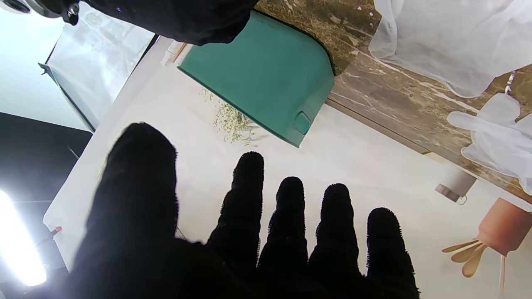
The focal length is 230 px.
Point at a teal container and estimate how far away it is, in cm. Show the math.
Position in the image: (267, 72)
Edge pixels: (237, 109), (288, 26)
Apparent span = √((288 - 237)² + (109 - 26)²) = 97 px
Actual span ≈ 14.2 cm
Depth = focal length × actual span / apparent span = 230 × 14.2 / 97 = 33.7 cm
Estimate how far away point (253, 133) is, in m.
0.764
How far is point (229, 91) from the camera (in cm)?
34.0
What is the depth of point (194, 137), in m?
0.862
